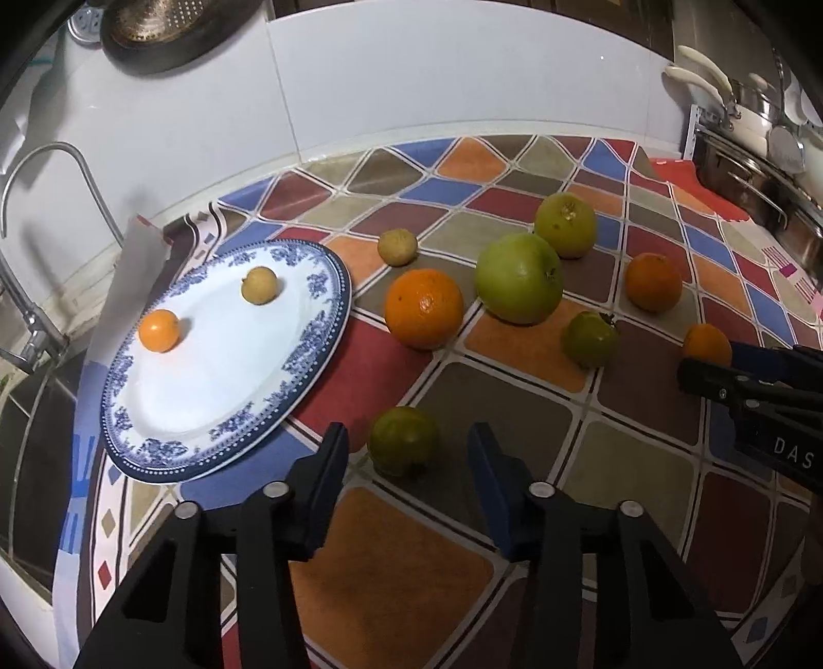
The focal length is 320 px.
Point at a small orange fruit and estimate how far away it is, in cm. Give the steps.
Position in the image: (424, 300)
Edge pixels: (423, 269), (423, 349)
Size in the image = 349 - 269 = 80 px
Physical size ~ 3.9 cm
Depth = focal length * physical size / size in the image = 320 * 3.9 / 80 = 15.6 cm
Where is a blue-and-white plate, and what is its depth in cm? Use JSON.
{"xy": [181, 412], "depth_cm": 15.4}
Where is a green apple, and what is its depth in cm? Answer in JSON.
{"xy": [518, 282], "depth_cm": 14.3}
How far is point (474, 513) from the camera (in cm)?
11.0
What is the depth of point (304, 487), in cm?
7.8
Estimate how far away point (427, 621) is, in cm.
8.3
